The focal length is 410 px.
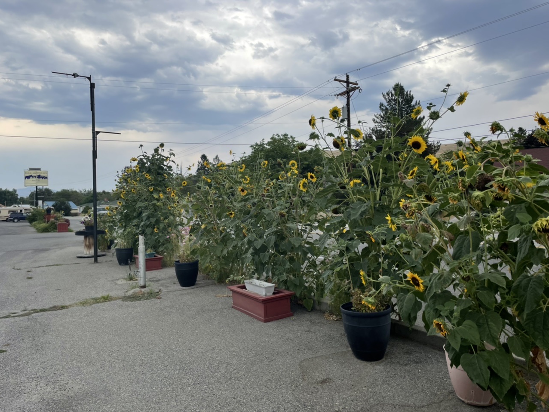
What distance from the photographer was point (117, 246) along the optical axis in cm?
1037

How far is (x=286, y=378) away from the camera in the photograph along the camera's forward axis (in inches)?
127

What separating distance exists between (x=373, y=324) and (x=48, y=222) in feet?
97.7

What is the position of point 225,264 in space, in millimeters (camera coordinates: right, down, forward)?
(-783, 937, 6500)

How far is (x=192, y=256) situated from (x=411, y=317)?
15.7ft

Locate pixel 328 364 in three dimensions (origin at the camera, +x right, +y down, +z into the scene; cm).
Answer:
(46, 134, 345)

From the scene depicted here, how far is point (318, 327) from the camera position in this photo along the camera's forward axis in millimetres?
4454

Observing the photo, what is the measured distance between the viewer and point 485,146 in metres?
2.30

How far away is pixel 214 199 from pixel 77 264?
5.48 m

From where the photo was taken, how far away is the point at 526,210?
1.97 metres

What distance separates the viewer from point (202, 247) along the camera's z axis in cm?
674

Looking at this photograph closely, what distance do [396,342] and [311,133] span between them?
2.18 m

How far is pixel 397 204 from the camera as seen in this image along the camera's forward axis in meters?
3.74

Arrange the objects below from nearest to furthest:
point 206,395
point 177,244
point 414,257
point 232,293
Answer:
1. point 414,257
2. point 206,395
3. point 232,293
4. point 177,244

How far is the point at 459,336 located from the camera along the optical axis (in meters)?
2.12

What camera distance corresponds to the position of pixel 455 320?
2.16 m

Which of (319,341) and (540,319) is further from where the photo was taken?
(319,341)

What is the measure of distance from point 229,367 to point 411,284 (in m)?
1.76

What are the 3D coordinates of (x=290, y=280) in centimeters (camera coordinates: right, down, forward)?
(20, 92, 503)

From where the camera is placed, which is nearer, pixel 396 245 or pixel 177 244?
pixel 396 245

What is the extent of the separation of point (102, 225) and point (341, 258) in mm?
11313

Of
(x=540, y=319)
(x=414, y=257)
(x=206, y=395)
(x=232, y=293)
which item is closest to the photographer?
(x=540, y=319)

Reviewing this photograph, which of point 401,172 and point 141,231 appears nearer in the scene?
point 401,172
